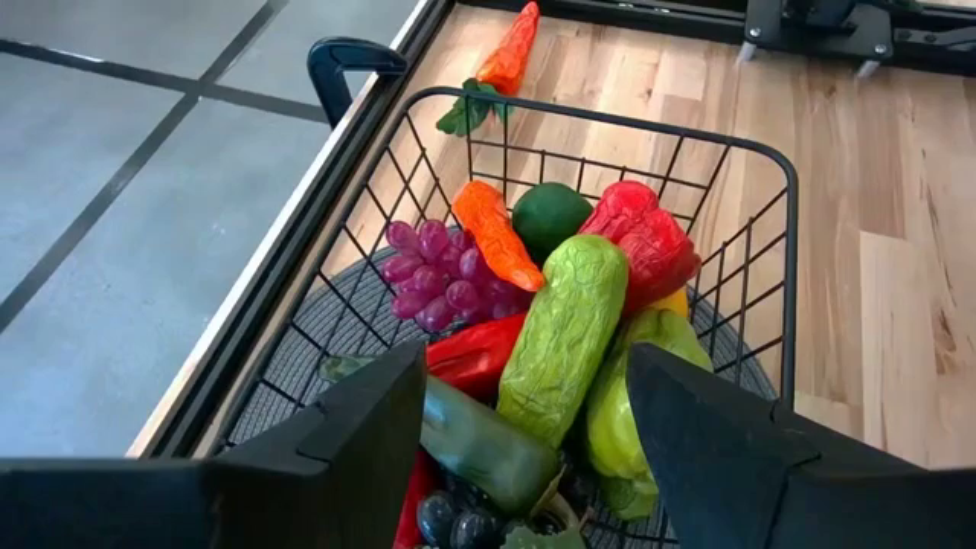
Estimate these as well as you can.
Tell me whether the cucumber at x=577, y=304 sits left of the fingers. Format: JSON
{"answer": false}
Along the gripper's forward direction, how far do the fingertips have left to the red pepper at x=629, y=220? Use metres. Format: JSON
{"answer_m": 0.164}
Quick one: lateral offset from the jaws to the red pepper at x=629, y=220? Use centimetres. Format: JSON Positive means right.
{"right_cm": 6.3}
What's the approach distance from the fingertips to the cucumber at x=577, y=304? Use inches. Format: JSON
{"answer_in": 4.6}
